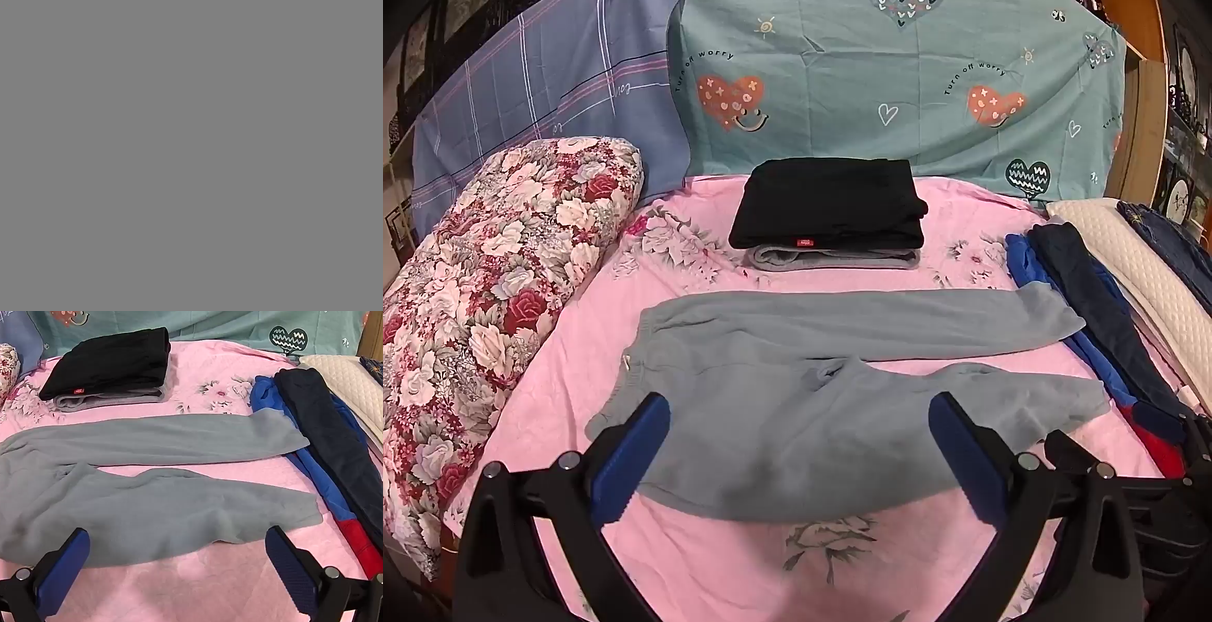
Operator: How far does pixel 106,319 sit from pixel 107,538, in cm? Tell me briefly.
Robot: About 64.7 cm apart.
Operator: How far does pixel 58,394 sit from pixel 224,597, in cm? Tell me briefly.
Robot: About 45.3 cm apart.
Operator: How far does pixel 178,513 sit from pixel 145,376, in cm? Tell me briefly.
Robot: About 27.1 cm apart.
Operator: How far away from the viewer does pixel 224,597 sit, in cm? Answer in a sentence.
Robot: It's about 18.8 cm away.
